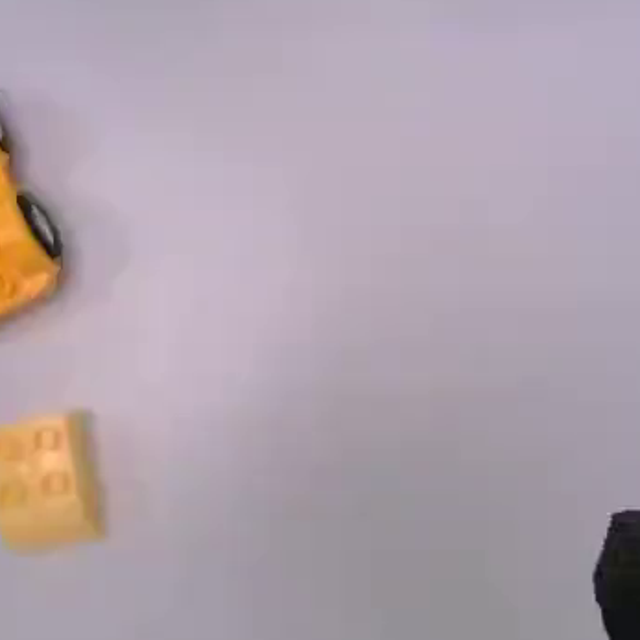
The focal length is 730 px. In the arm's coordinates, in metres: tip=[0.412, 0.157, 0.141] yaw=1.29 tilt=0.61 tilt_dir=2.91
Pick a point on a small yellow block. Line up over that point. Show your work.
Small yellow block: at (45, 504)
Where the gripper would land: (278, 461)
Gap right in the picture ≈ -0.082 m
Gap up in the picture ≈ -0.013 m
Picture right, in the arm's axes = (cos(yaw), sin(yaw)) = (cos(1.29), sin(1.29)) = (0.277, 0.961)
Picture up, in the arm's axes = (-sin(yaw), cos(yaw)) = (-0.961, 0.277)
Move = gap right * picture right + gap up * picture up = -0.082 * (0.277, 0.961) + (-0.013) * (-0.961, 0.277) = (-0.010, -0.082) m
Target = tip + move = (0.412, 0.157) + (-0.010, -0.082) = (0.402, 0.075) m
Length of the move = sqrt((-0.010)^2 + (-0.082)^2) = 0.083 m
Already lined up (within 0.02 m)? 0.083 >= 0.02, so no
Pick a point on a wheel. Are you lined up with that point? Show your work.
Wheel: at (34, 211)
Where the gripper would land: (278, 461)
Gap right in the picture ≈ -0.090 m
Gap up in the picture ≈ 0.093 m
Picture right, in the arm's axes = (cos(yaw), sin(yaw)) = (cos(1.29), sin(1.29)) = (0.277, 0.961)
Picture up, in the arm's axes = (-sin(yaw), cos(yaw)) = (-0.961, 0.277)
Move = gap right * picture right + gap up * picture up = -0.090 * (0.277, 0.961) + 0.093 * (-0.961, 0.277) = (-0.114, -0.061) m
Target = tip + move = (0.412, 0.157) + (-0.114, -0.061) = (0.298, 0.096) m
Length of the move = sqrt((-0.114)^2 + (-0.061)^2) = 0.129 m
Lined up (within 0.02 m)? 0.129 >= 0.02, so no
